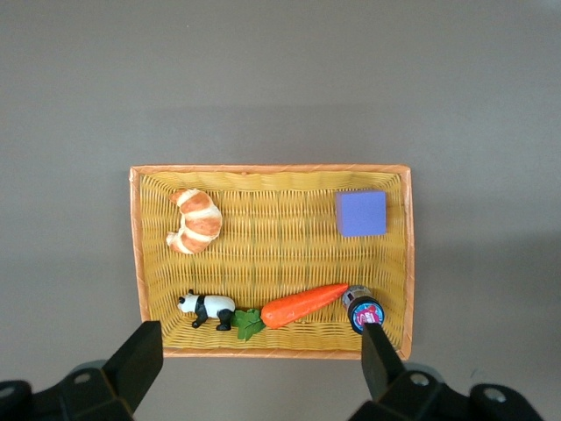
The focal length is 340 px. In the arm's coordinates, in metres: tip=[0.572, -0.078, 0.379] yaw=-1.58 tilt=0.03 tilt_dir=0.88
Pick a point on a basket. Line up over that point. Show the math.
Basket: at (279, 246)
Where the gripper would land: (281, 236)
Offset right in the picture ≈ -0.005 m
Offset up in the picture ≈ -0.015 m
Picture right, in the arm's axes = (cos(yaw), sin(yaw)) = (cos(-1.58), sin(-1.58)) = (-0.009, -1.000)
Picture up, in the arm's axes = (-sin(yaw), cos(yaw)) = (1.000, -0.009)
Move = offset right · picture right + offset up · picture up = -0.005 · (-0.009, -1.000) + (-0.015) · (1.000, -0.009) = (-0.015, 0.005) m
Goal = tip + move = (0.572, -0.078) + (-0.015, 0.005) = (0.557, -0.073) m
Distance to move = √((-0.015)² + 0.005²) = 0.016 m
Lined up before moving (within 0.02 m)? 0.016 < 0.02, so yes
